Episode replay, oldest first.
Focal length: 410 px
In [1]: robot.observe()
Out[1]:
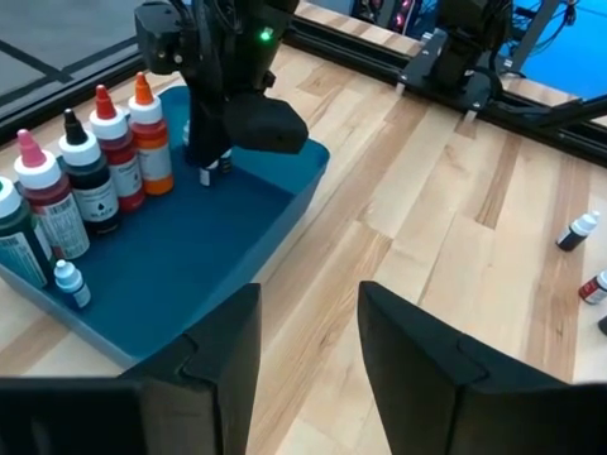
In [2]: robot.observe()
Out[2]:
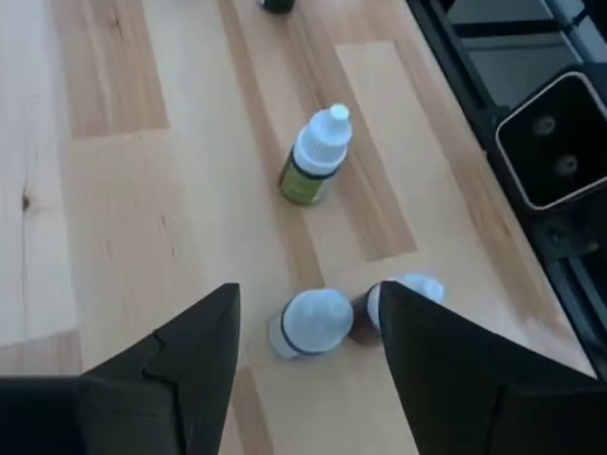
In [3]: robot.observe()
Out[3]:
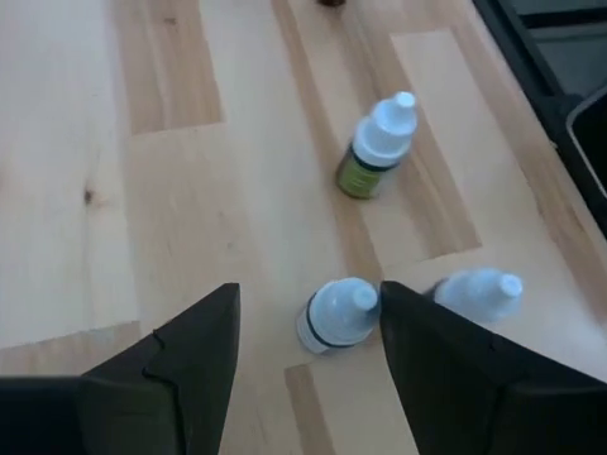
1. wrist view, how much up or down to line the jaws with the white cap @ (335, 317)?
down: 6 millimeters
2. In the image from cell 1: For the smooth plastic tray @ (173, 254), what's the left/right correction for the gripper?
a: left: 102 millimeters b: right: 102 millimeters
a
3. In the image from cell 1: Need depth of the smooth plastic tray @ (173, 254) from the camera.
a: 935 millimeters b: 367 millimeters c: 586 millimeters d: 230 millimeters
b
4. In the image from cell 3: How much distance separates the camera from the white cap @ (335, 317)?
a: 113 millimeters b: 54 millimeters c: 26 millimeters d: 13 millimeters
a
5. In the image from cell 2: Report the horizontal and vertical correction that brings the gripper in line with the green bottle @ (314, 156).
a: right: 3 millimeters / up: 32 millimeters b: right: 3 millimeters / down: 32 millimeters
a
